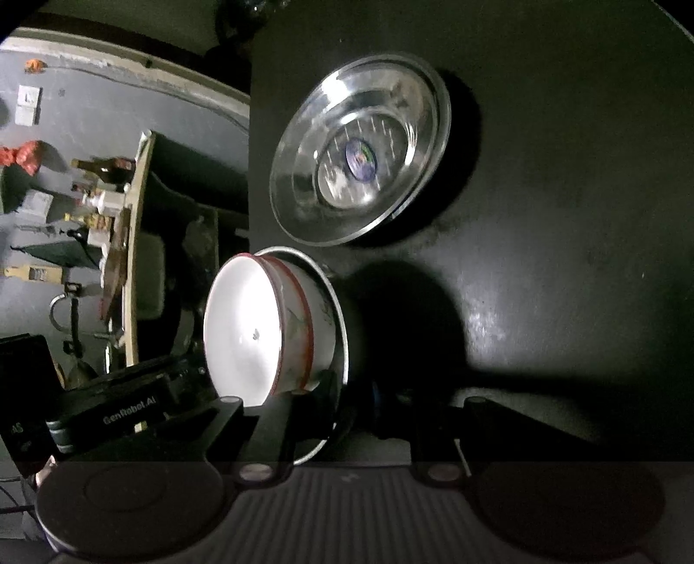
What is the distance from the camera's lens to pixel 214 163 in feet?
3.550

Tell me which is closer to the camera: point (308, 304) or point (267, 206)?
point (308, 304)

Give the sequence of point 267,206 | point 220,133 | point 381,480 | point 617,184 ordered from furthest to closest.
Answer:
point 220,133, point 267,206, point 617,184, point 381,480

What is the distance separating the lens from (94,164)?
2.656 ft

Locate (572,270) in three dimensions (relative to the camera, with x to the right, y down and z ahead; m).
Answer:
(0.115, -0.017, 0.141)

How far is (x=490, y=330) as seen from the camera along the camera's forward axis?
0.555ft

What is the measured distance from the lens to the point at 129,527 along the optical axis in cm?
3.2

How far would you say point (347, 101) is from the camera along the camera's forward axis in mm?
229

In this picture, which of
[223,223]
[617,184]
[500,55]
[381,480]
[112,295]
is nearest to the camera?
[381,480]

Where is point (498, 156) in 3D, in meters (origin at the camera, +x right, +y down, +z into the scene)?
(0.089, -0.089, 0.168)

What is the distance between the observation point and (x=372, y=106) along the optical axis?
21.8 cm

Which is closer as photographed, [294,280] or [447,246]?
[294,280]

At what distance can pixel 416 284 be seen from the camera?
0.662ft

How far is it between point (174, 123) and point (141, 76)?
0.236 metres

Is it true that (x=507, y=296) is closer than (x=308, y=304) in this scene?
No

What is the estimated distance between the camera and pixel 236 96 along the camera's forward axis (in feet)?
2.736

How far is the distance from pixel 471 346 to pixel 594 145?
0.142 meters

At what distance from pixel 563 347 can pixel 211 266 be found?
4.034ft

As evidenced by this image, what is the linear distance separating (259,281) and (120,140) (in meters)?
1.145

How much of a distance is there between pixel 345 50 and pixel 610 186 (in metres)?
0.283

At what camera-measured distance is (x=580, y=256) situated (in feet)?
0.452

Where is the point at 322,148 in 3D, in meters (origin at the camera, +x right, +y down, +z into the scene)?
(-0.026, -0.131, 0.251)

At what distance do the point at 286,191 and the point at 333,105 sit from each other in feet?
0.280
